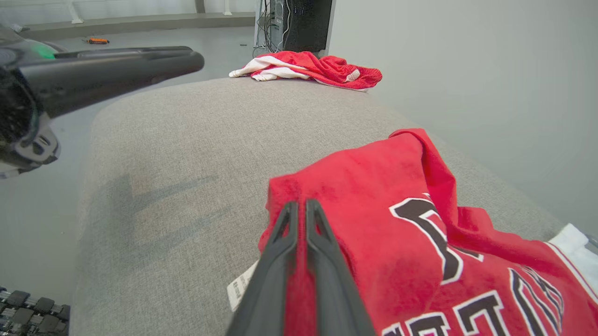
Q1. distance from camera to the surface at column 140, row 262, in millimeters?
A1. 184 mm

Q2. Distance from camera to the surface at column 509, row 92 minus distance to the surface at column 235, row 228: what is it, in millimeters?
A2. 269 mm

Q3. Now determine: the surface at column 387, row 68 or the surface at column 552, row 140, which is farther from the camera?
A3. the surface at column 387, row 68

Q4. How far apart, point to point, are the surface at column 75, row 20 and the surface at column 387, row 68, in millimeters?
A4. 2763 mm

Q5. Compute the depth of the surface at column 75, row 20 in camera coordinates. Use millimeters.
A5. 1895 mm

